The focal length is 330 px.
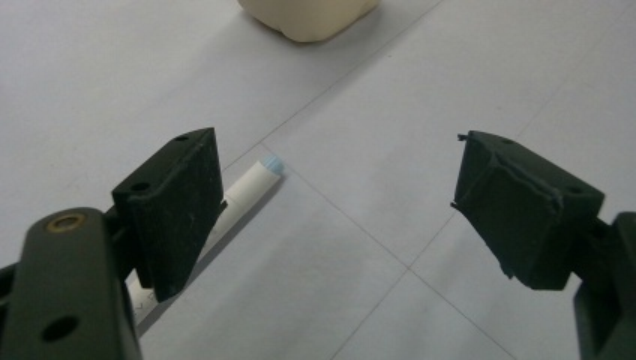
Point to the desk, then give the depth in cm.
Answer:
(360, 209), 14.2 cm

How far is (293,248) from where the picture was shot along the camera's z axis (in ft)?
0.442

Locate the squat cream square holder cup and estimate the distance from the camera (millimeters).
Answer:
(308,15), 178 millimeters

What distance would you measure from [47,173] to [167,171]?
13.1 centimetres

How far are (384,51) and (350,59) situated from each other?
21mm

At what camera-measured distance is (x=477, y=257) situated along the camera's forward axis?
5.07 inches

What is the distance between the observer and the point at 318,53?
196mm

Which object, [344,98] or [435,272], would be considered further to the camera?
[344,98]

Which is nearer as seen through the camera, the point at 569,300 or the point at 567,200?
the point at 567,200

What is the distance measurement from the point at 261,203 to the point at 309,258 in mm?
34

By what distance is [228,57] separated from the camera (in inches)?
7.83

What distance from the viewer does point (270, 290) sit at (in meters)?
0.126

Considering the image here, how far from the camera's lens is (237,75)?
190mm

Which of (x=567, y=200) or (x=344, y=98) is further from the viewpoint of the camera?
(x=344, y=98)

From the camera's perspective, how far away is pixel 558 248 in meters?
0.069

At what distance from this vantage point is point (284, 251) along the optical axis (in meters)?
0.134

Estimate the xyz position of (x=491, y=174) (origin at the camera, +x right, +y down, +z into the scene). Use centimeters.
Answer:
(4.4, -0.1, 8.3)

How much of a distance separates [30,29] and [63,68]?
5.9 cm

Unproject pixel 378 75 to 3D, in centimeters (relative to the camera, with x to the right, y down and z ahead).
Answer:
(3.4, -5.9, 18.4)
